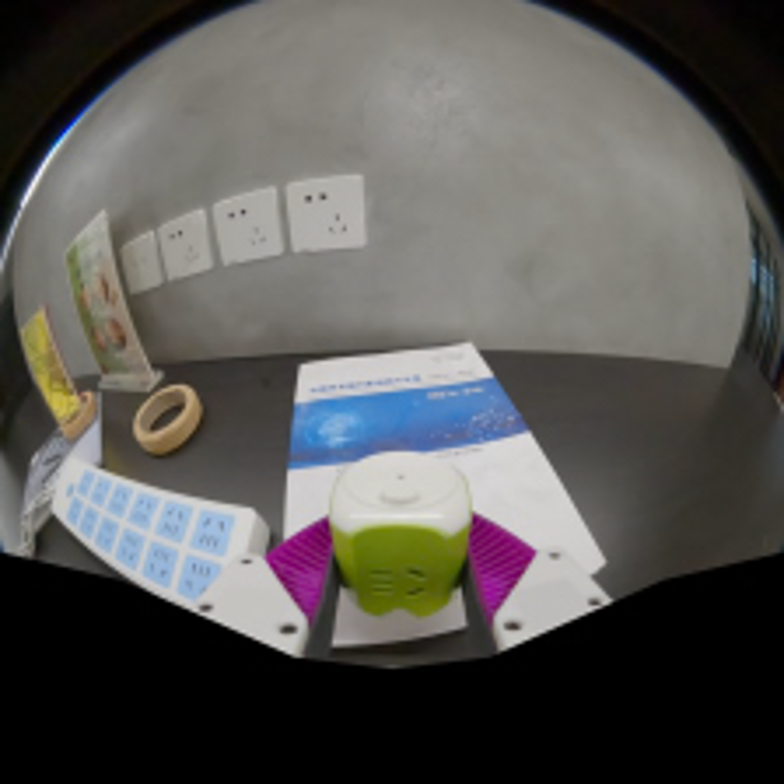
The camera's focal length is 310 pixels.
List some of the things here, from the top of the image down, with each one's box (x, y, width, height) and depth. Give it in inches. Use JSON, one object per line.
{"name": "white wall socket", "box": [287, 175, 81, 77], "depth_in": 11.6}
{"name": "white wall socket", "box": [214, 189, 70, 77], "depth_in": 11.6}
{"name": "white wall socket", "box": [158, 210, 56, 70], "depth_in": 11.7}
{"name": "blue and white booklet", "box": [284, 343, 322, 305], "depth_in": 11.6}
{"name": "tan tape roll", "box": [133, 385, 70, 70], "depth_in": 11.2}

